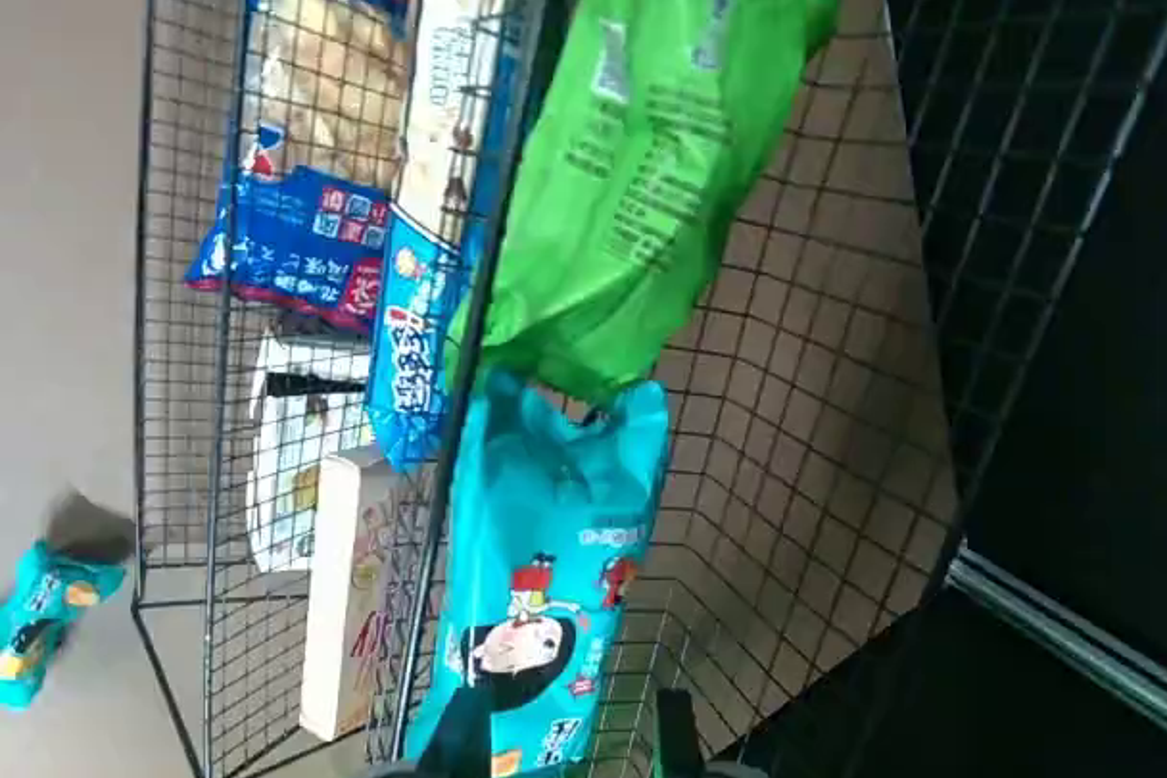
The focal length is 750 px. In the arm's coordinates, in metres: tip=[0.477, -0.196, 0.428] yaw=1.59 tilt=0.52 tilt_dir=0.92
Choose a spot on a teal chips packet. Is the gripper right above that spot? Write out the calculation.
Teal chips packet: at (530, 571)
Spot straight below the gripper: (524, 627)
Error right in the image ≈ 0.003 m
Error up in the image ≈ 0.016 m
Image right, in the arm's axes = (cos(yaw), sin(yaw)) = (cos(1.59), sin(1.59)) = (-0.019, 1.000)
Image up, in the arm's axes = (-sin(yaw), cos(yaw)) = (-1.000, -0.019)
Move = error right * image right + error up * image up = 0.003 * (-0.019, 1.000) + 0.016 * (-1.000, -0.019) = (-0.016, 0.003) m
Target = tip + move = (0.477, -0.196) + (-0.016, 0.003) = (0.461, -0.193) m
Length of the move = sqrt((-0.016)^2 + 0.003^2) = 0.016 m
Lined up (within 0.02 m)? 0.016 < 0.02, so yes
